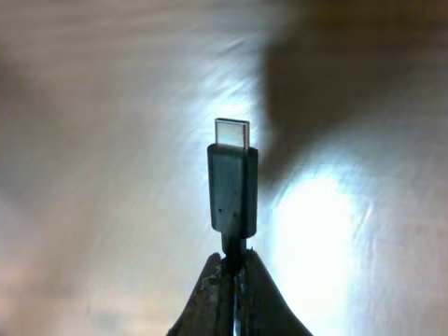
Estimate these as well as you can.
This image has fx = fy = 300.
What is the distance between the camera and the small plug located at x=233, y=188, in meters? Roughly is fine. Roughly 0.08 m.
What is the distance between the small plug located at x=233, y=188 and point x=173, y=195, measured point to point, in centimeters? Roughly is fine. I'd say 5 cm.
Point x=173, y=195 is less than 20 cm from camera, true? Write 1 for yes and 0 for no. 1
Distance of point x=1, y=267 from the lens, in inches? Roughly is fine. I'd estimate 9 in.
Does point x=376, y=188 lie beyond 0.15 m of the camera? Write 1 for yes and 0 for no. 0
